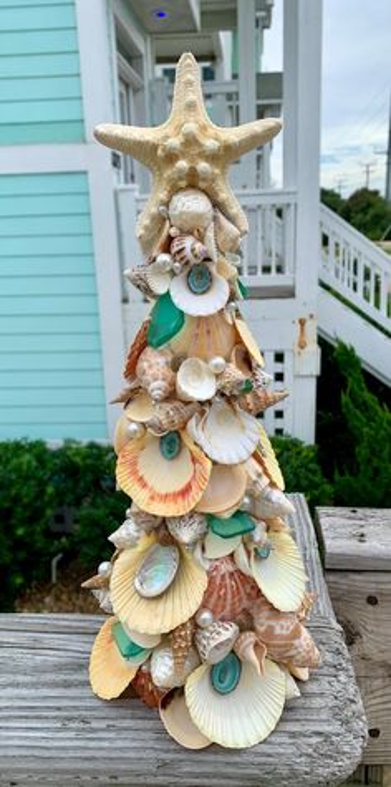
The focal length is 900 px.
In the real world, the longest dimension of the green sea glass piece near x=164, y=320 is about 32 mm.
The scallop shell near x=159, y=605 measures 55 mm across.
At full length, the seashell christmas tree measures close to 399 mm.
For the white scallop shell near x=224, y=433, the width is 40 mm.
